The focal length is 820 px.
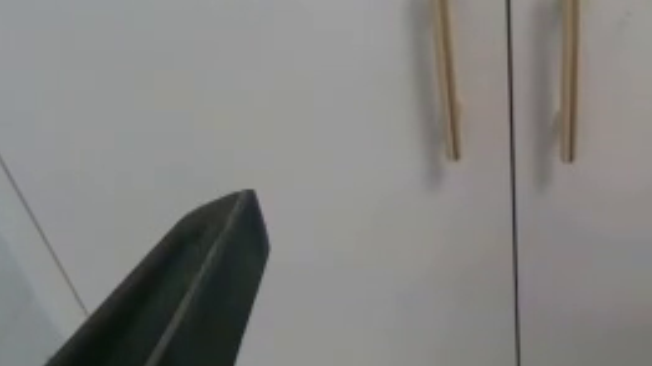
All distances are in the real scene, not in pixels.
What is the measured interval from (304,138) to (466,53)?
0.432 feet

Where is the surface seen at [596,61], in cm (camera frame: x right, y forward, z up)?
(16.6, 48.9, 7.7)

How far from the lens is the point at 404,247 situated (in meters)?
0.629

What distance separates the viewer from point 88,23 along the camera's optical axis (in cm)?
55.3

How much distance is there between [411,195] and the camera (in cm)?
59.3

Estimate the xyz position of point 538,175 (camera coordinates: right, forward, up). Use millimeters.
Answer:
(148, 557, 6)

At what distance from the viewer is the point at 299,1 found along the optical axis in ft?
1.670

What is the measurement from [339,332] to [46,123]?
0.911ft

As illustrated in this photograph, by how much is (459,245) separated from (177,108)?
220 mm

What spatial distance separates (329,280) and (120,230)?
162mm

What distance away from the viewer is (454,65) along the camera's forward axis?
0.511 m

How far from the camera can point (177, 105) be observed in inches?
22.89

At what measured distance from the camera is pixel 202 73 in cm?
56.0

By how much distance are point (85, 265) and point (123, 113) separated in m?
0.169

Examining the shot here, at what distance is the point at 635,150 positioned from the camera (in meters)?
0.526

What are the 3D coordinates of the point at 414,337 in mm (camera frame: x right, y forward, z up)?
(76, 699, -133)

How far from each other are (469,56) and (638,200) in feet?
0.547

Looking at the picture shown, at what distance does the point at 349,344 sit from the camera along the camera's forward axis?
72.1cm
